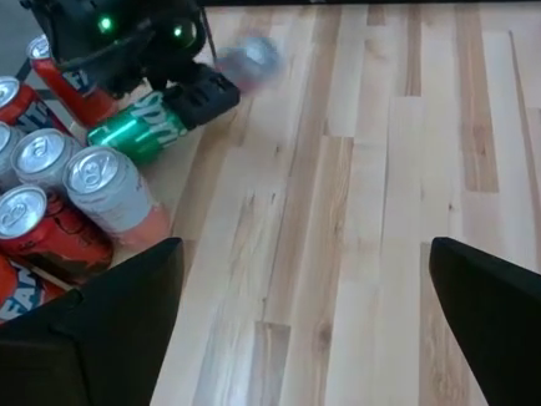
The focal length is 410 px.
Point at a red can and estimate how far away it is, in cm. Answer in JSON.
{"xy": [44, 232], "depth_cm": 35.2}
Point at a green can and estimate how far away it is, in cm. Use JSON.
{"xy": [146, 127], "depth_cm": 42.8}
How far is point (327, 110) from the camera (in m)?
0.589
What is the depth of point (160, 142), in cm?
43.7
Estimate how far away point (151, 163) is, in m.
0.518
